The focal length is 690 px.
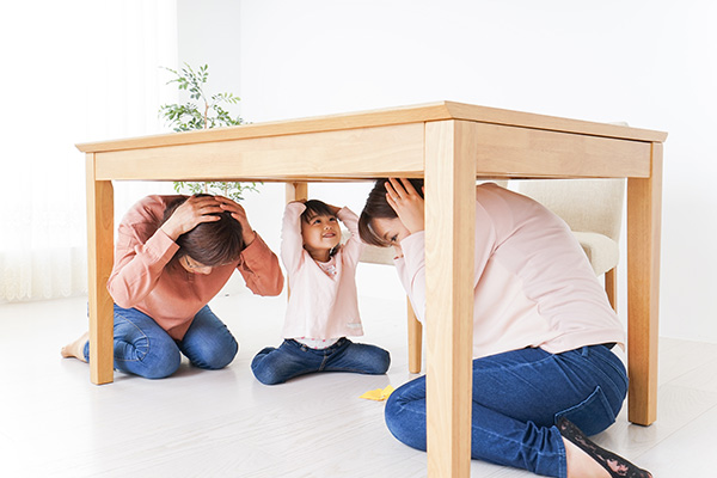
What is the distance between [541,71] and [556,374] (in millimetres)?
1656

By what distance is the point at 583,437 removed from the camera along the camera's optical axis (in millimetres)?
1140

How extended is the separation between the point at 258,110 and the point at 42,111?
3.65 ft

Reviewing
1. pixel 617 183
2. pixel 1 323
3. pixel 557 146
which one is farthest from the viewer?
pixel 1 323

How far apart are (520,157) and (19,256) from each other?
2613 millimetres

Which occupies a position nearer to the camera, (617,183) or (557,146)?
(557,146)

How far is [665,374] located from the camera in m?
1.80

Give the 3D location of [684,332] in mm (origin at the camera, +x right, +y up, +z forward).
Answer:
(1077, -310, 2275)

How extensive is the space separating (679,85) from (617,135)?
1.20 metres

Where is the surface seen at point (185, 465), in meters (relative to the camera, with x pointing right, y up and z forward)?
(-0.29, -0.39, 1.17)

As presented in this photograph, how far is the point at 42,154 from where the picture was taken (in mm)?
3055

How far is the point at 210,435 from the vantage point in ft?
4.33

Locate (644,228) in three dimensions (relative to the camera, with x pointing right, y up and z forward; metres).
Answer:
(0.57, 0.02, 1.38)

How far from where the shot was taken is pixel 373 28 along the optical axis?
10.3ft

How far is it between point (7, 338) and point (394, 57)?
1.91 m

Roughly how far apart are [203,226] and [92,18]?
2082mm

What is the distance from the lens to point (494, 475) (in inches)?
44.9

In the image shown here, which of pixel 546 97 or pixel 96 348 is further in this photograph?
pixel 546 97

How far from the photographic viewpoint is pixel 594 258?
162 cm

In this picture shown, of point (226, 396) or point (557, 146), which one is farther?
point (226, 396)

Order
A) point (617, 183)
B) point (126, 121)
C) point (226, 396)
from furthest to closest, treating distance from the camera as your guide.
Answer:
point (126, 121) → point (617, 183) → point (226, 396)

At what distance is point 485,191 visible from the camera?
4.18ft

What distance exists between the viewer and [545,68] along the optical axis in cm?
255
